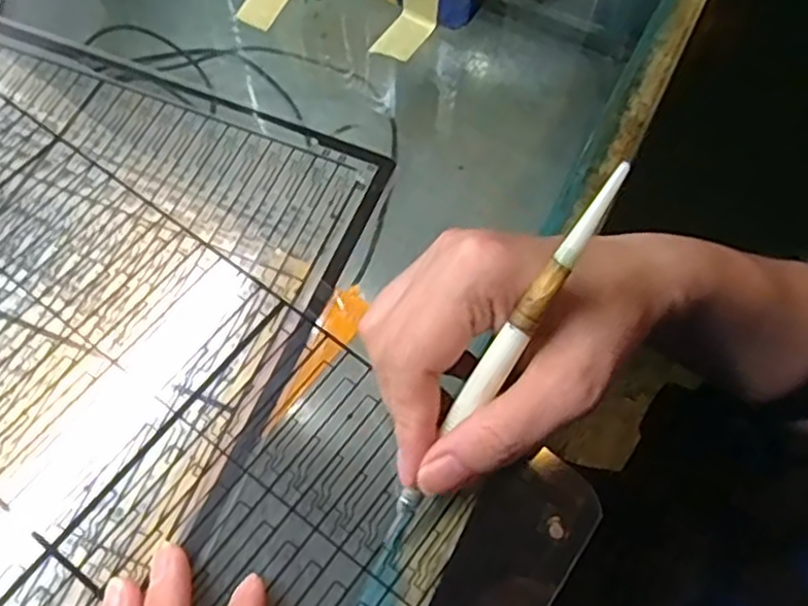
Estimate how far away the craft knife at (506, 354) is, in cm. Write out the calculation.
Edge pixels: (626, 160), (384, 541)
Actual span parallel to the image plane ≈ 15.1 cm
Span in pixels = √((626 - 384)² + (541 - 160)²) = 451 px
Focal length ≈ 720 px
Depth = focal length × actual span / span in pixels = 720 × 15.1 / 451 = 24.1 cm
